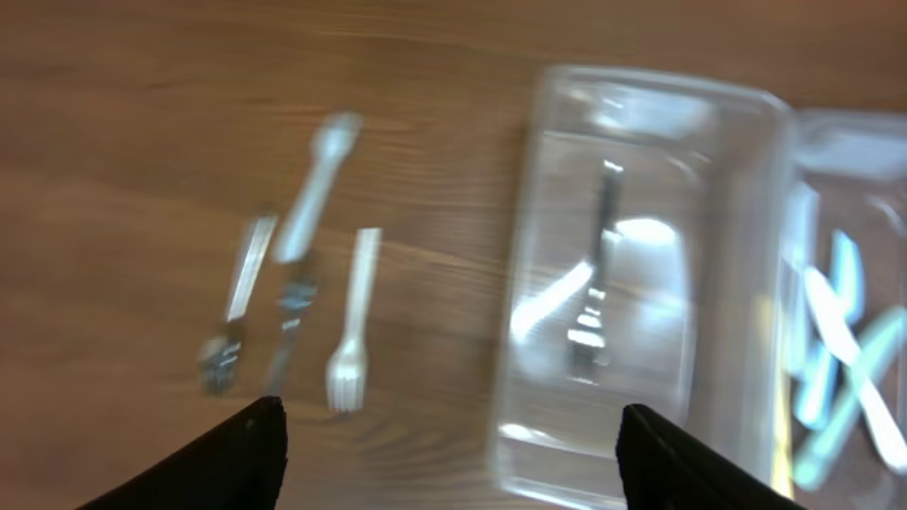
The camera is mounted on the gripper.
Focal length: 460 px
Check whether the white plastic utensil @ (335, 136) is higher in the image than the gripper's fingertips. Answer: yes
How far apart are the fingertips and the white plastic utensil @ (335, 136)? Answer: 404 mm
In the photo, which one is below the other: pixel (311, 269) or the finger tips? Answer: the finger tips
